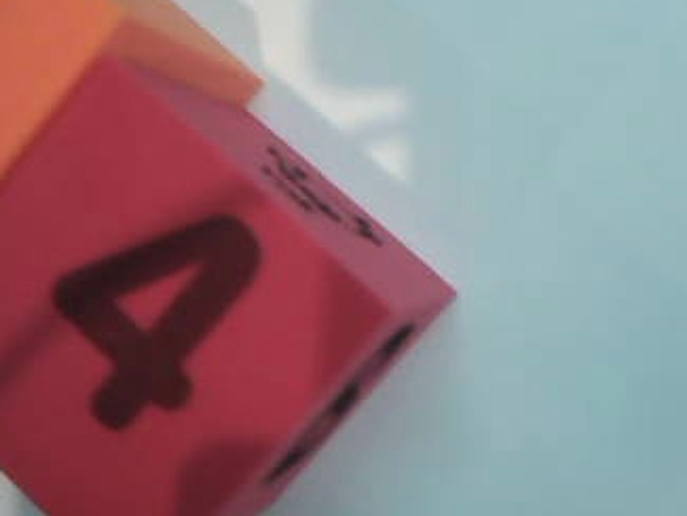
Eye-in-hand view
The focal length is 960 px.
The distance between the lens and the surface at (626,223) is 15.6 centimeters.
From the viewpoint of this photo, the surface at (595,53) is 15.7 centimeters away.
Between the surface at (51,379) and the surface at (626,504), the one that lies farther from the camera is the surface at (626,504).
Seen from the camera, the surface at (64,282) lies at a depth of 12.6 centimeters.
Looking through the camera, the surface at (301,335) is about 11.8 centimeters away.
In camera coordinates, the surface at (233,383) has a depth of 12.0 centimeters.
